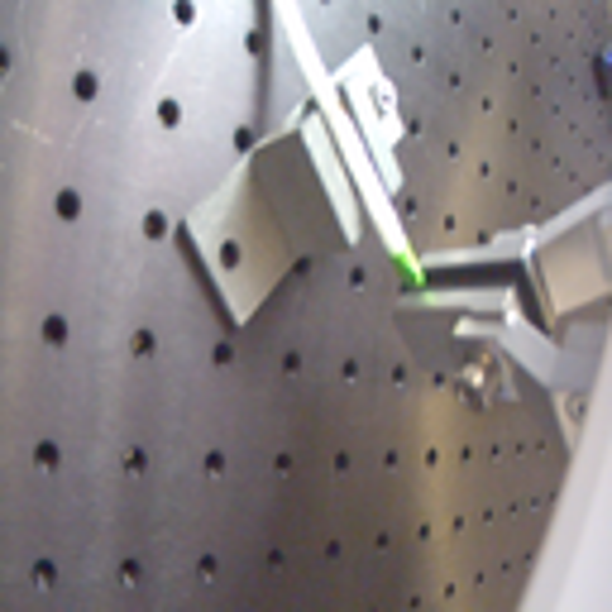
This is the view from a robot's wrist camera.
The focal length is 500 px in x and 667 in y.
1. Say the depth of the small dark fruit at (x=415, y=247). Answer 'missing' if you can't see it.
missing
2. Point to any fixture. Answer 'missing' if you can't see it.
(x=284, y=203)
